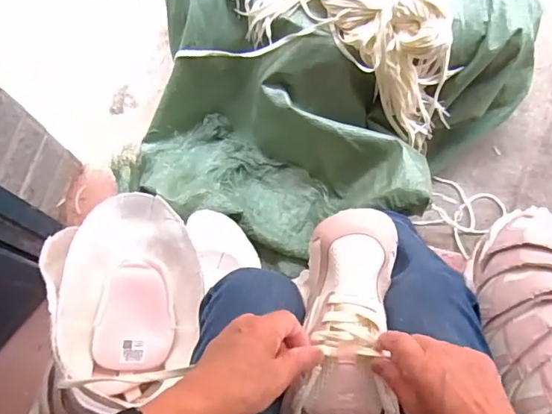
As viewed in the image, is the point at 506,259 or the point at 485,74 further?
the point at 485,74

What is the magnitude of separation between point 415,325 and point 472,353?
3.37 inches

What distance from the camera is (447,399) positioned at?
0.347m

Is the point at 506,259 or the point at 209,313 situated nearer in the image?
the point at 209,313

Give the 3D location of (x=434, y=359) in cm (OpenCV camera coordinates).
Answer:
(11.7, 11.2, 35.9)

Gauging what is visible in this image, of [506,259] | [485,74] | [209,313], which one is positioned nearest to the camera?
[209,313]

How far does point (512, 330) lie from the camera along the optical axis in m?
0.622

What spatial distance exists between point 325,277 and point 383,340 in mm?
94

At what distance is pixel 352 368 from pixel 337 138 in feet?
1.597

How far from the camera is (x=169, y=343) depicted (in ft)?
1.893

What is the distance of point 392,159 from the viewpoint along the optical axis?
82.5cm

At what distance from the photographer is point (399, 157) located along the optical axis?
2.669 ft

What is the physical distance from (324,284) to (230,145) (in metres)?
0.570

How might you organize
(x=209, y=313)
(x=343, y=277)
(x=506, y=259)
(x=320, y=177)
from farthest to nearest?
(x=320, y=177), (x=506, y=259), (x=209, y=313), (x=343, y=277)

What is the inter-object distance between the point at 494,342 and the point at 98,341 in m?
0.486

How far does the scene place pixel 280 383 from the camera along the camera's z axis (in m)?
0.366

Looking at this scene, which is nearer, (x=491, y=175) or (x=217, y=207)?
(x=217, y=207)

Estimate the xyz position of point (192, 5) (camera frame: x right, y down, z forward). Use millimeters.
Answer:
(-139, -343, 864)

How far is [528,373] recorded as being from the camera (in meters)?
0.592

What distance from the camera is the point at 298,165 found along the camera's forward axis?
37.44 inches

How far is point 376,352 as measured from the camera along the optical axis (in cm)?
42.7

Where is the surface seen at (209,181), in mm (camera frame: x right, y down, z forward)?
(-121, -47, 934)

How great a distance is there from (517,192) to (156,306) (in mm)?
743
